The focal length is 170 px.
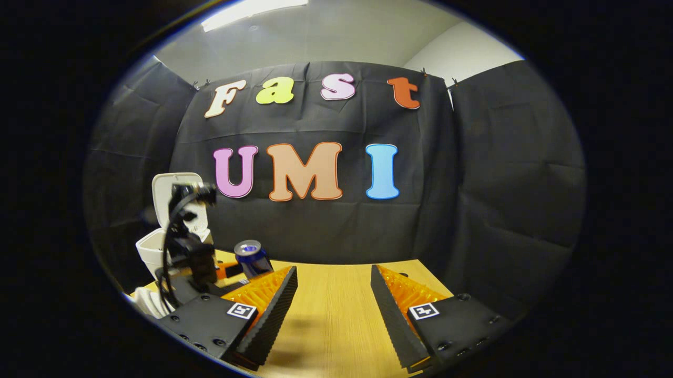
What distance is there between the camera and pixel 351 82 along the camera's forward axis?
72.5 centimetres

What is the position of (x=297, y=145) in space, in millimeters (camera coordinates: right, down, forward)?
(-162, -311, 736)

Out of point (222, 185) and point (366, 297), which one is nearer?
point (366, 297)

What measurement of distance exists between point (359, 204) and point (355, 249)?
9.19 inches

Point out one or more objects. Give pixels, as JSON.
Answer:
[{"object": "bin", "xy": [157, 247]}]

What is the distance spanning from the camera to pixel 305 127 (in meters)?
0.732

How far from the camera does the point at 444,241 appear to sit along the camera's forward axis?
0.756 meters

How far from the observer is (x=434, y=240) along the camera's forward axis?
757 millimetres

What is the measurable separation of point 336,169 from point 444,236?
0.675 meters

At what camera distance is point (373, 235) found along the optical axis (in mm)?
759

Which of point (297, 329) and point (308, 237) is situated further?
point (308, 237)

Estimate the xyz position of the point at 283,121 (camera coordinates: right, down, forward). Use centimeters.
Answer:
(-24.6, -47.5, 73.6)

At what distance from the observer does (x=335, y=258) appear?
0.771m

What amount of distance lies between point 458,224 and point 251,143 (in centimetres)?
115.1

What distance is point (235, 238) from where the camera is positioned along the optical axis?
2.539 ft

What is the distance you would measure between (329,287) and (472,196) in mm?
790

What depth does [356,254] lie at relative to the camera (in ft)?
2.518
